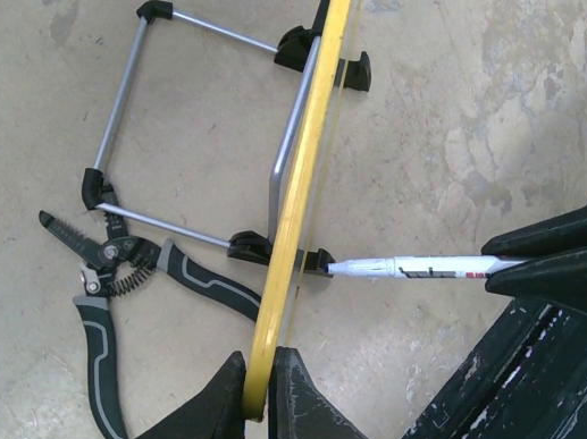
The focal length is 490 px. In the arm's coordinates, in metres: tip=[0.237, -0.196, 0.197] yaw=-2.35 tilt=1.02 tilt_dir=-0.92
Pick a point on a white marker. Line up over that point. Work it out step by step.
White marker: at (480, 266)
Going straight down, the gripper lands at: (213, 356)
Error right in the image ≈ 0.102 m
Error up in the image ≈ 0.040 m
Image right, in the arm's axes = (cos(yaw), sin(yaw)) = (cos(-2.35), sin(-2.35)) = (-0.703, -0.711)
Image up, in the arm's axes = (-sin(yaw), cos(yaw)) = (0.711, -0.703)
Move = error right × image right + error up × image up = 0.102 × (-0.703, -0.711) + 0.040 × (0.711, -0.703) = (-0.043, -0.101) m
Target = tip + move = (0.237, -0.196) + (-0.043, -0.101) = (0.194, -0.297) m
Length of the move = √((-0.043)² + (-0.101)²) = 0.110 m
Lined up already (within 0.02 m)? 0.110 ≥ 0.02, so no
